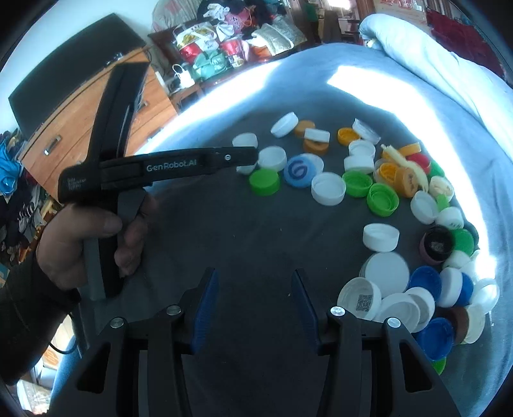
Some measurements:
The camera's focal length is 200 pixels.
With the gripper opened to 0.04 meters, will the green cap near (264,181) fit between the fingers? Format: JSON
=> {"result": true}
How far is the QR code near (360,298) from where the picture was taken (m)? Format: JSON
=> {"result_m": 0.10}
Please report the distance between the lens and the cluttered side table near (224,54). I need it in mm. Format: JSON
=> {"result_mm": 939}
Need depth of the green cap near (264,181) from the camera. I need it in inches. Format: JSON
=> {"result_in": 7}
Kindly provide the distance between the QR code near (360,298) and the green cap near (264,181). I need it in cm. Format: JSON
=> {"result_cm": 13}
